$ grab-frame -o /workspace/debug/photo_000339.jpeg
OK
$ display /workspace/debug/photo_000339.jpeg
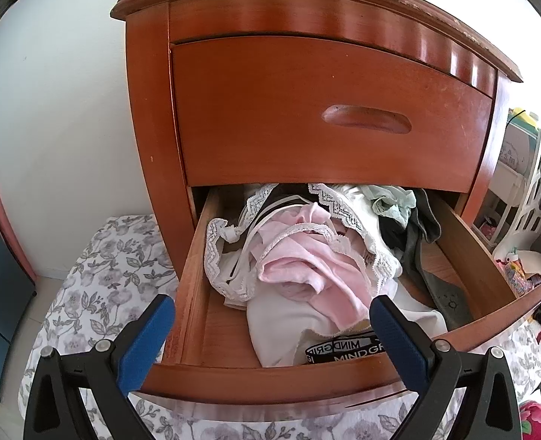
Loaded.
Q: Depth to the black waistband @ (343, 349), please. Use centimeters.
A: roughly 14.9 centimetres
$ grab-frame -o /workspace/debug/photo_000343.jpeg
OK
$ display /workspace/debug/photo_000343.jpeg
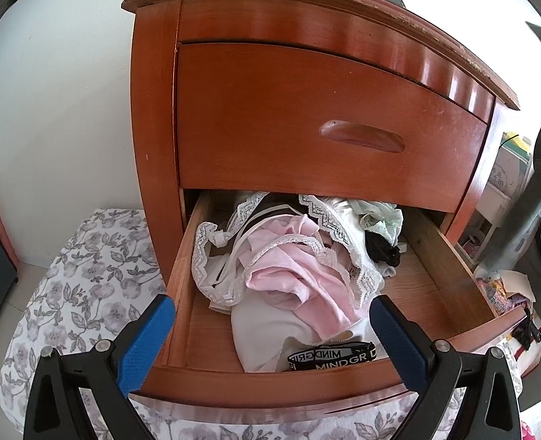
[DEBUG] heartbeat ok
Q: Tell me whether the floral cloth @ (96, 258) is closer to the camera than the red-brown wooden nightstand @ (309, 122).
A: no
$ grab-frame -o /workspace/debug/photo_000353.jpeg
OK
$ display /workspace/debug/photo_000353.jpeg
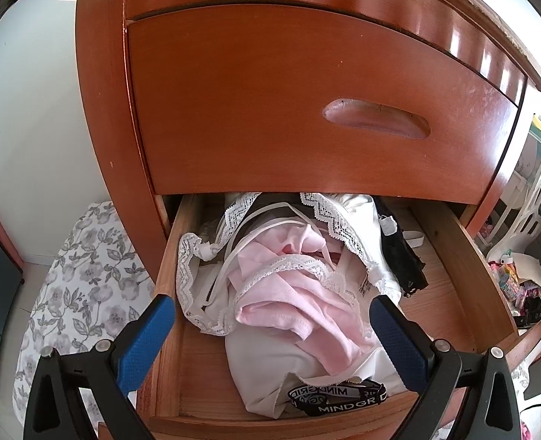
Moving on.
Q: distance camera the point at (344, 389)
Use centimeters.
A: roughly 11.8 centimetres
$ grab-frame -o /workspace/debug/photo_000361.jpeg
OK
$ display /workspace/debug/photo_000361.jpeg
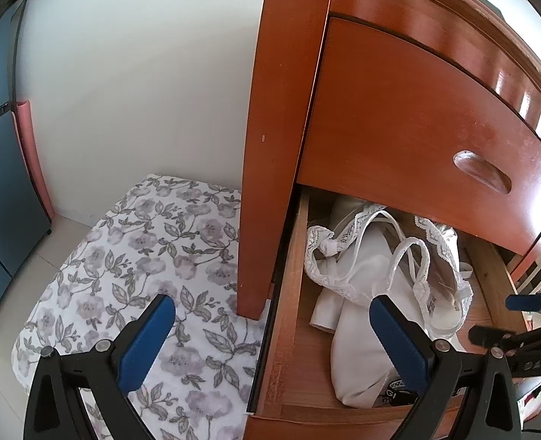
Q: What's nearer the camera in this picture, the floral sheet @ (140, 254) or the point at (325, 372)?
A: the point at (325, 372)
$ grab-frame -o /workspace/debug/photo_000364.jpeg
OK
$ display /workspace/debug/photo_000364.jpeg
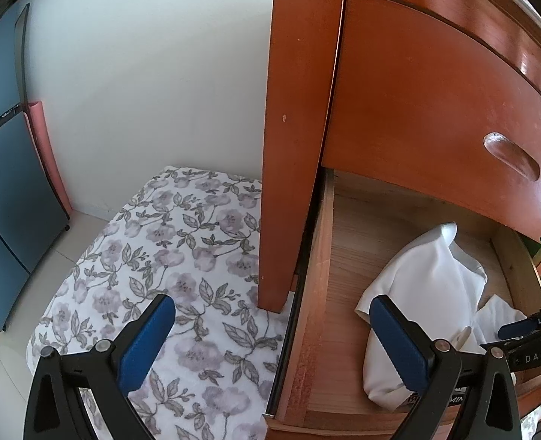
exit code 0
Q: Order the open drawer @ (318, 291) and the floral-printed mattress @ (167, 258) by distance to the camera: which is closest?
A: the open drawer
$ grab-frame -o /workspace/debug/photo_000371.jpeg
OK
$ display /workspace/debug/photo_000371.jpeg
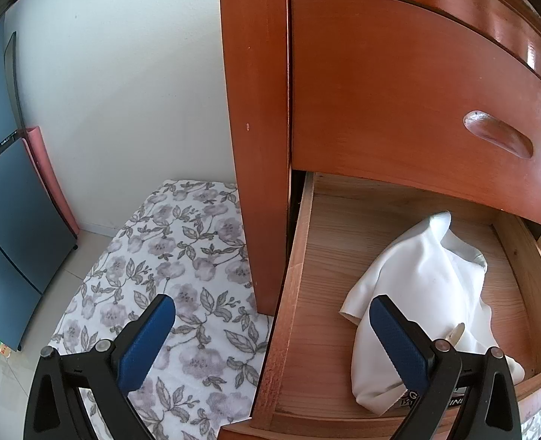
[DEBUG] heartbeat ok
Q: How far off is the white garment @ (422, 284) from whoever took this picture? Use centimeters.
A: roughly 14.3 centimetres
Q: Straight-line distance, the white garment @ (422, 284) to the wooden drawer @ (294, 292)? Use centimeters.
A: roughly 10.0 centimetres
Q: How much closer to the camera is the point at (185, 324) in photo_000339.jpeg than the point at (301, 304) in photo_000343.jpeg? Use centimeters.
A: 2.8 centimetres
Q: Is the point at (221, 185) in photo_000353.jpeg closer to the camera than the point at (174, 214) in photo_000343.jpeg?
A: yes
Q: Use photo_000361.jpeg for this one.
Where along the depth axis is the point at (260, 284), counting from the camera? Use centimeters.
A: roughly 30.2 centimetres
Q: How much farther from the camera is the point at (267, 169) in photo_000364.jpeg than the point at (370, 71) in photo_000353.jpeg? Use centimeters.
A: 7.1 centimetres
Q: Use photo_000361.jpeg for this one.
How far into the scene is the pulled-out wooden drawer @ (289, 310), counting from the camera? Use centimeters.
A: roughly 15.0 centimetres
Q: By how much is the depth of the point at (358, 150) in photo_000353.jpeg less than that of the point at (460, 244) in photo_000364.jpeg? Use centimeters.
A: 10.0 centimetres
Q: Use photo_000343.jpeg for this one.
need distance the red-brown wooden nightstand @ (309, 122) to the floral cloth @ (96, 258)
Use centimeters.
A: roughly 59.2 centimetres
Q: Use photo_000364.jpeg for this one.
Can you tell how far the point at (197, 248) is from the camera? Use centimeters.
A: roughly 45.4 centimetres
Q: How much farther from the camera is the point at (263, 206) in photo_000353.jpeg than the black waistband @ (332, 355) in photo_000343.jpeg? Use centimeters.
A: 6.1 centimetres
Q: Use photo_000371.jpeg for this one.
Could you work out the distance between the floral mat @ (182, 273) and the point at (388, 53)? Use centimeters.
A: roughly 47.1 centimetres
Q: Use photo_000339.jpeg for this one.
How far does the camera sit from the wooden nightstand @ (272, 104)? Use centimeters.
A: roughly 19.2 centimetres
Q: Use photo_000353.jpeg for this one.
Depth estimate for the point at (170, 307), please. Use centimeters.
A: roughly 9.9 centimetres
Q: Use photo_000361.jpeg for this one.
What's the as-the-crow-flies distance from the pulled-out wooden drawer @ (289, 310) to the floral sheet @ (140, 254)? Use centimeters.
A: roughly 41.2 centimetres
